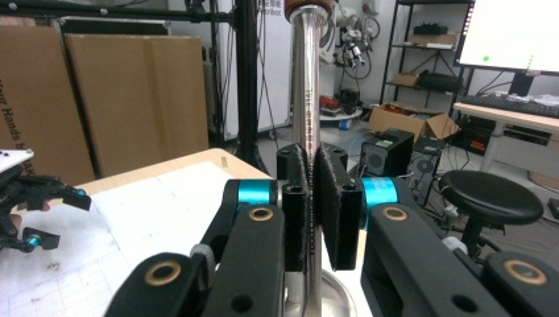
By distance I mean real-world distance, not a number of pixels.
distance from pixel <42, 134> to pixel <360, 75> is roughly 3.16 m
Between pixel <537, 17> and pixel <110, 255>, the nearer to the camera turns out to be pixel <110, 255>.
From pixel <100, 107> to pixel <537, 17> it is 2.22 m.
The real-world distance between pixel <458, 182> and pixel <110, 255> is approximately 1.12 m.
